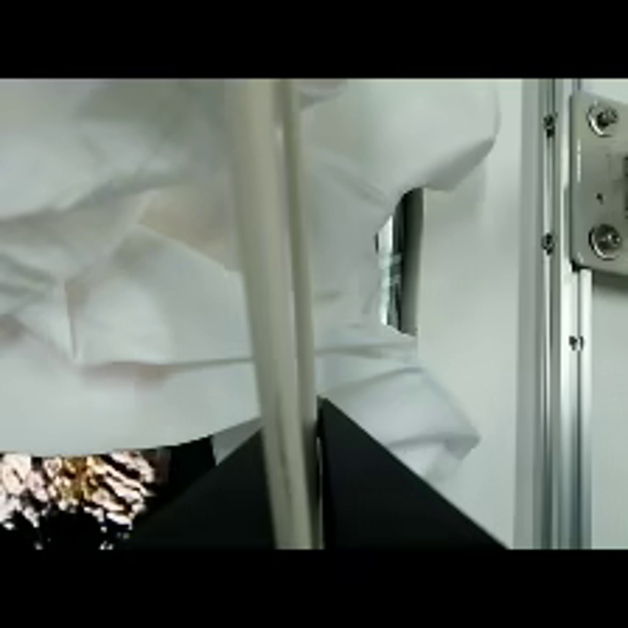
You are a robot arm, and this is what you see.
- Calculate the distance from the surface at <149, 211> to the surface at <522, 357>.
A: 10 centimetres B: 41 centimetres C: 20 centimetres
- C
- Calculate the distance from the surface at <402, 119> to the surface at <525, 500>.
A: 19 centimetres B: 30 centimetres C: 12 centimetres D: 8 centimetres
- A
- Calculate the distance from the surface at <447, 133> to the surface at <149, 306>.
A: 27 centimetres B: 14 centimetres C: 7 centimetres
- B
